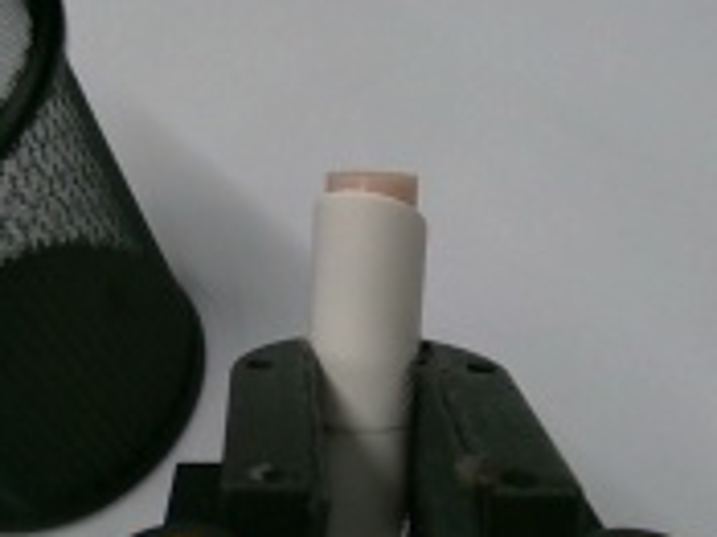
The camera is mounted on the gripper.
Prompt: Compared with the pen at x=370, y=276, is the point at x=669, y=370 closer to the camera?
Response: No

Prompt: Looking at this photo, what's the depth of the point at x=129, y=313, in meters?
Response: Roughly 0.177 m from the viewpoint.

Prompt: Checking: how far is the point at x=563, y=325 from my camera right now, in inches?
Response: About 8.3 in.

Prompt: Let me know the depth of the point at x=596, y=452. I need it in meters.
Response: Somewhere near 0.190 m.

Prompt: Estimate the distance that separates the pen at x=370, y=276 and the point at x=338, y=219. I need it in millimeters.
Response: Roughly 7 mm.

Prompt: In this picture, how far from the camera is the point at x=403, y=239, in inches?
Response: I'd say 3.7 in.

